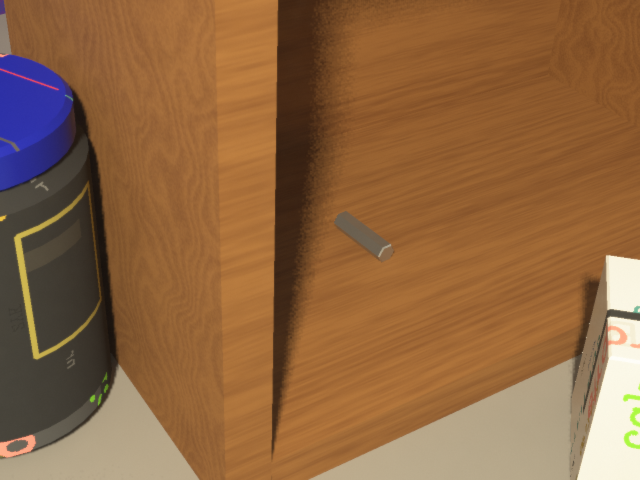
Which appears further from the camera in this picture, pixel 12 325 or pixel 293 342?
pixel 293 342

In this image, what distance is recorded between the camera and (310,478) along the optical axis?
372mm

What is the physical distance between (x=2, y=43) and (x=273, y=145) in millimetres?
433

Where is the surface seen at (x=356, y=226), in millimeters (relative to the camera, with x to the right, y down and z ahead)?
(16, -6, 459)

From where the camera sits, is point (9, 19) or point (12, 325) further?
point (9, 19)

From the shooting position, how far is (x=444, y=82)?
1.858 feet

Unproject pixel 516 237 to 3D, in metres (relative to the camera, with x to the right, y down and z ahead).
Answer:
(0.089, -0.001, 0.471)

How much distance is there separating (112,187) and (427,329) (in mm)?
139

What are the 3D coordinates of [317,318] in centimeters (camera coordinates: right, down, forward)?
(-0.1, 3.2, 41.9)

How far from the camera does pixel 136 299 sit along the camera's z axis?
0.372 m

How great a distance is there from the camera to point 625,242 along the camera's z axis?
47.1 centimetres

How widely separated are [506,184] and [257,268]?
0.773 feet

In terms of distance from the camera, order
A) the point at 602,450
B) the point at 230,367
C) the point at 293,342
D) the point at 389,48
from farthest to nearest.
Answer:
the point at 389,48, the point at 293,342, the point at 602,450, the point at 230,367

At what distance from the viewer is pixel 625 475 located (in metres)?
0.350

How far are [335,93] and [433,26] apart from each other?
0.065 metres

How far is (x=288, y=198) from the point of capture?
491 mm

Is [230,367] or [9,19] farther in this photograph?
[9,19]

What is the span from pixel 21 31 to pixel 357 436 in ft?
0.656

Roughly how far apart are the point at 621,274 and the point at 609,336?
35 millimetres

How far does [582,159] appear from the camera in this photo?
1.742ft

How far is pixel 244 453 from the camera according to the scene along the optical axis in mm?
343

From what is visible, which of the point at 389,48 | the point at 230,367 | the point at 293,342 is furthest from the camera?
the point at 389,48

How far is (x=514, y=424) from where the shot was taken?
398 mm
